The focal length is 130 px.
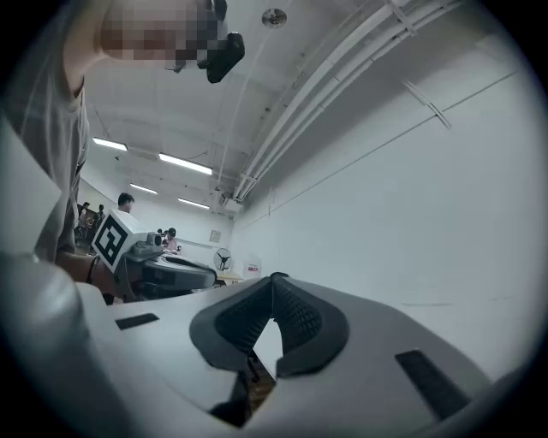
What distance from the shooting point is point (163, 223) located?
13.892 feet

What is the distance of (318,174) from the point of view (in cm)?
138.7

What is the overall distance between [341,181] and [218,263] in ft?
13.797

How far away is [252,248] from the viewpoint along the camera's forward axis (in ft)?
9.013

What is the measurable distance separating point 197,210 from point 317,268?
5.505 m

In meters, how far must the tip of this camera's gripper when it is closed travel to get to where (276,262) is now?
1.689

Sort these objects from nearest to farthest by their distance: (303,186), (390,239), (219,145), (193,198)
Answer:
1. (390,239)
2. (303,186)
3. (219,145)
4. (193,198)

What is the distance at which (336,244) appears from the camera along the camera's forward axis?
38.01 inches

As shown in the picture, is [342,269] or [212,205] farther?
[212,205]

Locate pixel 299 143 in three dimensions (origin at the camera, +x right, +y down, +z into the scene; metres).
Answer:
(0.426, -1.213, 2.016)

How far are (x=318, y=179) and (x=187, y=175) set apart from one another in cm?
392.0

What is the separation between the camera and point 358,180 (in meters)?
0.903

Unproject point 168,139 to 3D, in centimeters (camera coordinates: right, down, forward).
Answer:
(-244.4, -174.4, 222.4)

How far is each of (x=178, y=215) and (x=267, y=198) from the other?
14.156 ft

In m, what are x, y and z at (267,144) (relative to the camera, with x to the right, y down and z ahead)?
(-0.085, -0.905, 1.539)

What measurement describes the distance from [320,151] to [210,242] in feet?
17.376

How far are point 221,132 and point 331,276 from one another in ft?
9.797

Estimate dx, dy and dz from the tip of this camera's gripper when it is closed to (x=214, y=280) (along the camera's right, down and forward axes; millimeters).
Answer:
(-80, 43, 61)

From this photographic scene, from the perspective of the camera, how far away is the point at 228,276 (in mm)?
2567

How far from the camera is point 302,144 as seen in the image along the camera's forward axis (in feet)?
6.224

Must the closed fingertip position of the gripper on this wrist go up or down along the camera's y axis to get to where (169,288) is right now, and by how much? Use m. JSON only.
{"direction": "down", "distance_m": 0.043}

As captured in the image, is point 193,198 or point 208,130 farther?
point 193,198

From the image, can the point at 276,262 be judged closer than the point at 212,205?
Yes

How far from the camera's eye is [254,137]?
2.385 m

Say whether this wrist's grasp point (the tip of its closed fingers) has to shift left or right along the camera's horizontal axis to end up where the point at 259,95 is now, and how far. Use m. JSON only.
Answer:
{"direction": "left", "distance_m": 0.224}

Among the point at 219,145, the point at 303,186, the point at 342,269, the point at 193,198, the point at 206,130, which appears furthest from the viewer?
the point at 193,198

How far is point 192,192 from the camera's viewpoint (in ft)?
14.293
